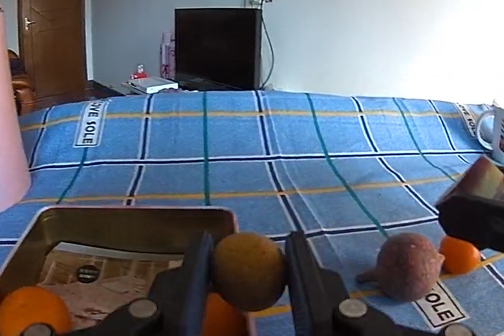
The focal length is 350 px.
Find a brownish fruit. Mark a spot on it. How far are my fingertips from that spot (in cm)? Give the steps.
Where the fingertips would meet: at (247, 245), depth ≈ 13.1 cm
Brownish fruit: at (249, 267), depth ≈ 10.5 cm
Forward = object depth - fingertip depth = 10.5 - 13.1 = -2.6 cm
Right of the fingertips ≈ 0.1 cm
Down from the fingertips ≈ 0.1 cm
Distance = sqrt(forward^2 + right^2 + down^2) = sqrt((-2.6)^2 + 0.1^2 + 0.1^2) = 2.6 cm
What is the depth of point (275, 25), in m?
1.76
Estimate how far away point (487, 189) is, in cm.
11.7
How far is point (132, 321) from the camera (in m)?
0.07
